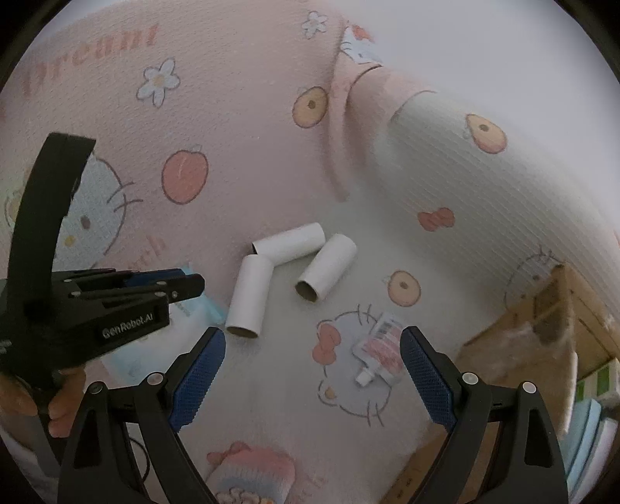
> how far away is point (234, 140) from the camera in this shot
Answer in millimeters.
about 297 mm
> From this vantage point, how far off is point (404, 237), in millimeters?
about 335 mm
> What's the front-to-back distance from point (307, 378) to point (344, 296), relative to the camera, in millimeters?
about 70 mm
